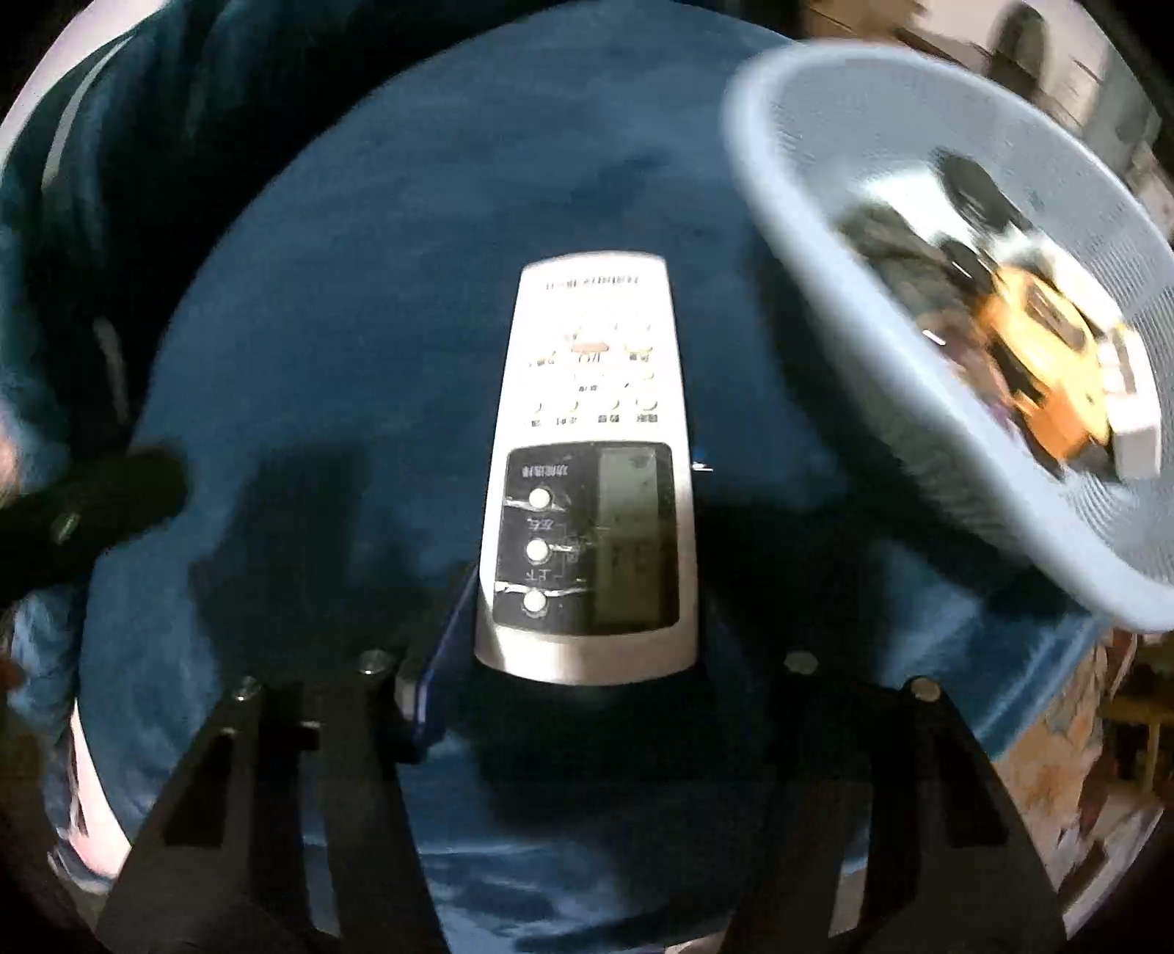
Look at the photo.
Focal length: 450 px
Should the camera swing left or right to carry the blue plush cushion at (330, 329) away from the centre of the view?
Right

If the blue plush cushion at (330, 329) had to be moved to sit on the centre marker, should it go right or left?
Right

